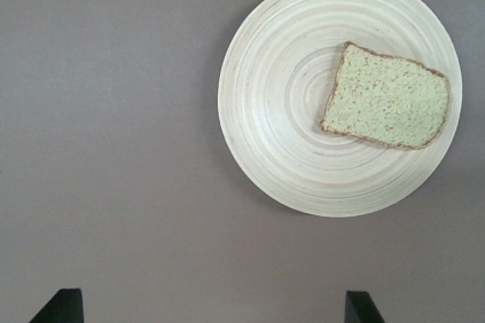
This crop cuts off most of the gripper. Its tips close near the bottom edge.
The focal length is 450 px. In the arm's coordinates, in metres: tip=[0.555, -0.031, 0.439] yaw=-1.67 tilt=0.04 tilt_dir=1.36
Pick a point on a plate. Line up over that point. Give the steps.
Plate: at (280, 64)
Where the gripper would land: (246, 171)
Error right in the picture ≈ 0.046 m
Error up in the picture ≈ 0.135 m
Picture right, in the arm's axes = (cos(yaw), sin(yaw)) = (cos(-1.67), sin(-1.67)) = (-0.099, -0.995)
Picture up, in the arm's axes = (-sin(yaw), cos(yaw)) = (0.995, -0.099)
Move = error right · picture right + error up · picture up = 0.046 · (-0.099, -0.995) + 0.135 · (0.995, -0.099) = (0.130, -0.059) m
New position = tip + move = (0.555, -0.031) + (0.130, -0.059) = (0.685, -0.090) m
Length of the move = √(0.130² + (-0.059)²) = 0.143 m
Lined up already (within 0.02 m)? 0.143 ≥ 0.02, so no
